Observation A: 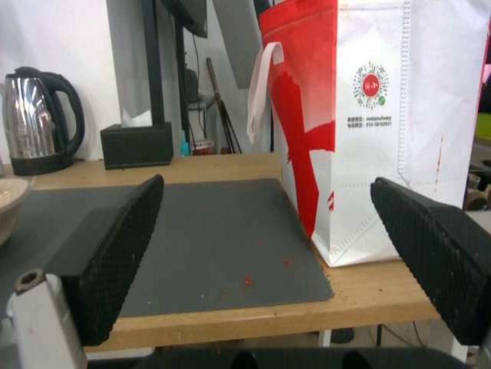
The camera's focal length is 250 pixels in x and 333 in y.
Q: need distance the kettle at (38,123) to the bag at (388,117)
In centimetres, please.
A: 90.9 cm
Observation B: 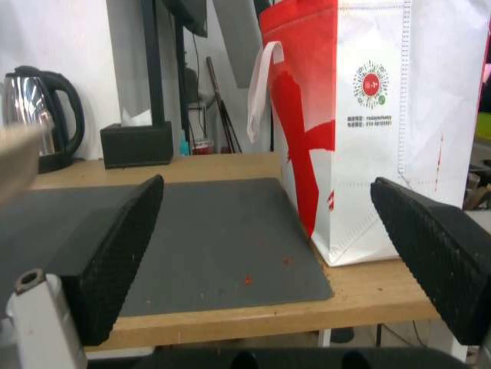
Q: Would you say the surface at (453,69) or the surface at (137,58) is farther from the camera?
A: The surface at (137,58)
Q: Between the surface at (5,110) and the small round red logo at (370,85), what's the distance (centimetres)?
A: 94.6 cm
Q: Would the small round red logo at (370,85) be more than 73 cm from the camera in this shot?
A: No
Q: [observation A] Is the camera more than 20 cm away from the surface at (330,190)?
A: Yes
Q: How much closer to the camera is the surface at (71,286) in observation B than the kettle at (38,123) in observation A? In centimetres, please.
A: 66.5 cm
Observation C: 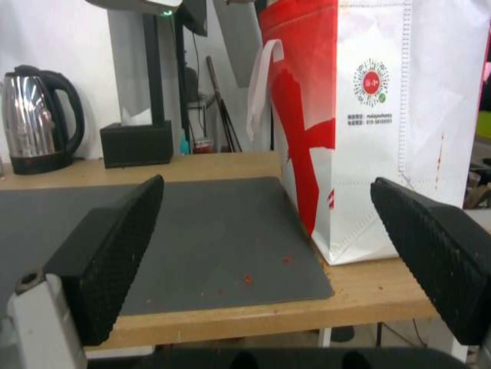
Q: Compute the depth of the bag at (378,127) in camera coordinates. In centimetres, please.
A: 32.0 cm
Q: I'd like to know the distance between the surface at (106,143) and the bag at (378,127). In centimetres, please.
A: 75.8 cm
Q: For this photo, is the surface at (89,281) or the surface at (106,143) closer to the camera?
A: The surface at (89,281)
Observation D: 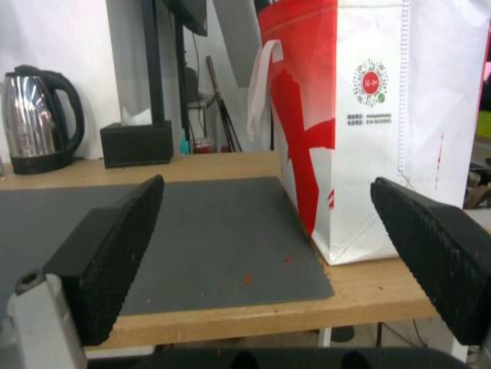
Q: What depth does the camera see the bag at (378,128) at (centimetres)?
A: 32.1 cm
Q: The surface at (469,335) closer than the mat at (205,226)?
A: Yes
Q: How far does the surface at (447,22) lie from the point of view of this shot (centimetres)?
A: 29.6 cm
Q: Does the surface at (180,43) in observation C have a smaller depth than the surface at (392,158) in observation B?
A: No
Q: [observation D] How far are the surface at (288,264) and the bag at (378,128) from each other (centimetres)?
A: 18.7 cm
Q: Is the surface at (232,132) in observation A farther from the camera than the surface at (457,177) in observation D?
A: Yes
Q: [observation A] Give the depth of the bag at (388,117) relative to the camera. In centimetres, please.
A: 31.8 cm
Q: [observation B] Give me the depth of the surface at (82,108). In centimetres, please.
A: 85.3 cm
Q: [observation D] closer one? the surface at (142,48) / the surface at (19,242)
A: The surface at (19,242)
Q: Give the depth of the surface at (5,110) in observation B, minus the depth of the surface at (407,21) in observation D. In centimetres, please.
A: 41.0 cm
